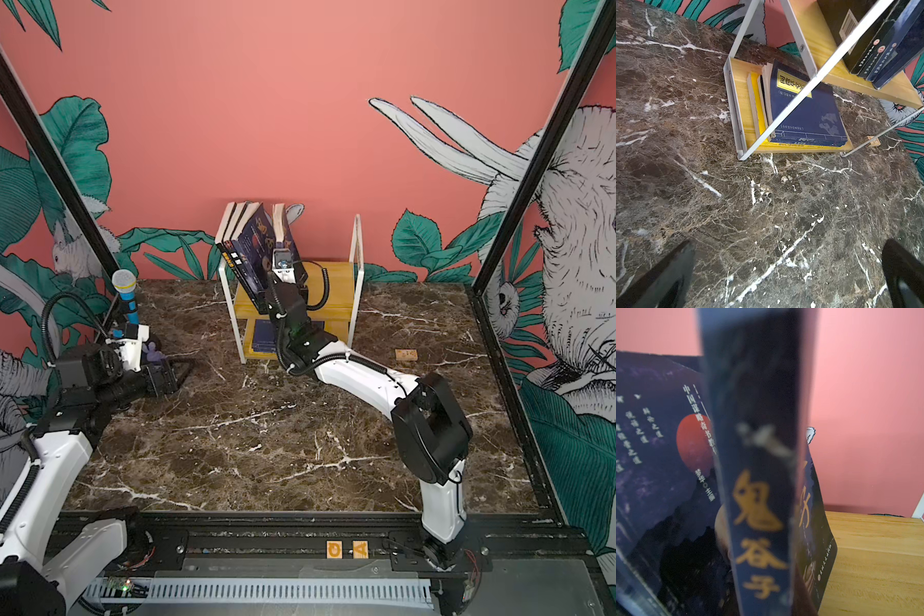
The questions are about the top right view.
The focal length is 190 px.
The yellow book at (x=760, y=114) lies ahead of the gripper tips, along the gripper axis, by 26.5 centimetres.
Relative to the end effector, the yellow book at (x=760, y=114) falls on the left.
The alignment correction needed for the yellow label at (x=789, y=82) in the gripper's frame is 0.9 centimetres to the right and 1.6 centimetres up.
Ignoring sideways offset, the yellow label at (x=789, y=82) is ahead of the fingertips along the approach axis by 30.6 centimetres.
